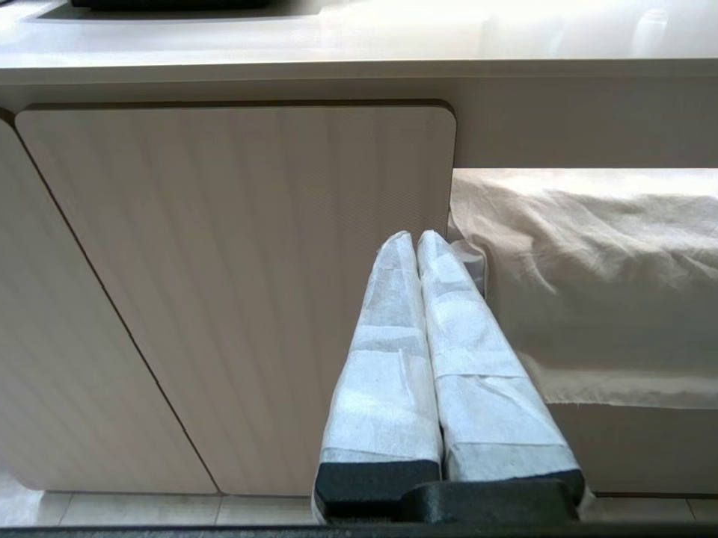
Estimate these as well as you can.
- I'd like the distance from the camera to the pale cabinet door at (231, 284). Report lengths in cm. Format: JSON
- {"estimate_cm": 59.1}
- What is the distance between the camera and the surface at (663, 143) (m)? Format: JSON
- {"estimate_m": 0.448}
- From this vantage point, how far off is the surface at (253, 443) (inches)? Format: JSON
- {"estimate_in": 33.9}
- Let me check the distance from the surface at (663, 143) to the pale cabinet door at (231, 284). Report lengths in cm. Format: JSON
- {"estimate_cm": 48.0}
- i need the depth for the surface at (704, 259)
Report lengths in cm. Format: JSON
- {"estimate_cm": 69.6}
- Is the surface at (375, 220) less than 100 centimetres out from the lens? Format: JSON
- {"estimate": true}
